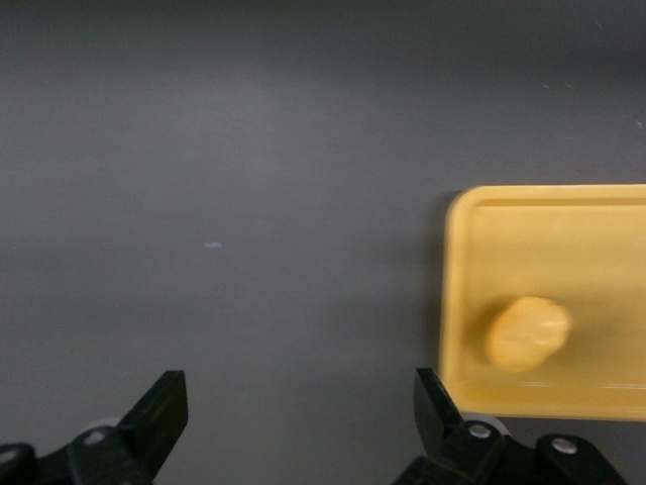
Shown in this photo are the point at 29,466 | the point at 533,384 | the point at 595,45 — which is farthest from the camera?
the point at 533,384

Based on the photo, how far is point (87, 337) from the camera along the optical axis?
1.644 feet

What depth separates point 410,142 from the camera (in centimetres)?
42.4

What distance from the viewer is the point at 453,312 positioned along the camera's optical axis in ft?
1.437

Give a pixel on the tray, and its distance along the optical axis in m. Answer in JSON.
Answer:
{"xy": [545, 202], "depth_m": 0.415}

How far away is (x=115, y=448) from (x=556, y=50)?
1.588 ft

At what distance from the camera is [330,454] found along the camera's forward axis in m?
0.504

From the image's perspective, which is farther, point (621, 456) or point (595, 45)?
point (621, 456)

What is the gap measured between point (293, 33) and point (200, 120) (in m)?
0.138

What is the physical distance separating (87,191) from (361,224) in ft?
1.079

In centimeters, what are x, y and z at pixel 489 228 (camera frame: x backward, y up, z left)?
(-42.9, 2.0, -17.9)

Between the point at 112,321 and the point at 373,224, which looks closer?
the point at 373,224

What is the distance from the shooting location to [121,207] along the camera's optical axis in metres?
0.464

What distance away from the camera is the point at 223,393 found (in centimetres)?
50.0

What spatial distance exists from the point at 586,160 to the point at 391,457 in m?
0.419

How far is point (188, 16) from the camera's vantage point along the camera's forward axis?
0.418 meters

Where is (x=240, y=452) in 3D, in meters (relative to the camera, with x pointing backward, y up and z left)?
(-0.514, -0.271, 0.113)

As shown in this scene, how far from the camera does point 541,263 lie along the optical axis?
1.421ft
